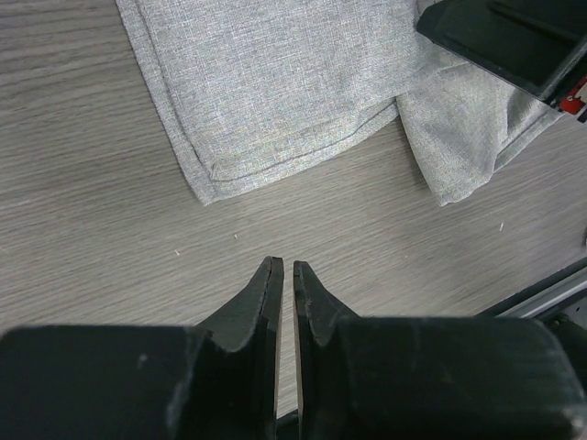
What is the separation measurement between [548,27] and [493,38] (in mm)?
22

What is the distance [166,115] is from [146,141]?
17mm

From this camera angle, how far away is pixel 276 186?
217 mm

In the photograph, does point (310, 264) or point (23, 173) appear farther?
point (310, 264)

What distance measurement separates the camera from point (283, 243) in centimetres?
23.3

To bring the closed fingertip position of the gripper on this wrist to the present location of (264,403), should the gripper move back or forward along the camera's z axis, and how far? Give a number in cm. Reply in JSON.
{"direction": "back", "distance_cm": 8.1}

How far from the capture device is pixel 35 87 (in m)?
0.151

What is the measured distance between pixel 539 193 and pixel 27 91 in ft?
1.282

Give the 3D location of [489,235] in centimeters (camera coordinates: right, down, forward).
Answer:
(17.7, 1.2, 32.5)

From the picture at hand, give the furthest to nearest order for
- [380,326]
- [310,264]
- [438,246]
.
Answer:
[438,246], [310,264], [380,326]

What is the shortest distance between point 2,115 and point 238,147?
0.102m

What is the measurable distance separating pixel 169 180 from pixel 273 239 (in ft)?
0.243

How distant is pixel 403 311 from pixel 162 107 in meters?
0.249

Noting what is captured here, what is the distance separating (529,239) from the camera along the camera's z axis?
1.168 feet

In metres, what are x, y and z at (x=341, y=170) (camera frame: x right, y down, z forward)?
(0.030, -0.033, 0.232)

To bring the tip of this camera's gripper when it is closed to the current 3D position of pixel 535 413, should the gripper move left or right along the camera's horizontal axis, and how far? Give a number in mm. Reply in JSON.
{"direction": "right", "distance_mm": 23}

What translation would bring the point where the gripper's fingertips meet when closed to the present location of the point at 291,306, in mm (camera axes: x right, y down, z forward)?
(1, 42, 106)

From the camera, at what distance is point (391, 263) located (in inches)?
11.16

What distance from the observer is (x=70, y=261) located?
18.2cm

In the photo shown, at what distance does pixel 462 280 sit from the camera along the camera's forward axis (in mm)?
333

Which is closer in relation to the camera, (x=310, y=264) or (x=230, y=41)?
(x=230, y=41)

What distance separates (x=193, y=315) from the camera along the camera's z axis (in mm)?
224

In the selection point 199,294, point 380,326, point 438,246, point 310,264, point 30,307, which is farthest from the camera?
point 438,246

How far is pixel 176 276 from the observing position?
210mm

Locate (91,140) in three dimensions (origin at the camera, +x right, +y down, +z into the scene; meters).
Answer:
(-0.095, -0.038, 0.166)

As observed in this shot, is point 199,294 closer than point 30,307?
No

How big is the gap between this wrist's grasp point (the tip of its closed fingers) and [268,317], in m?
0.064
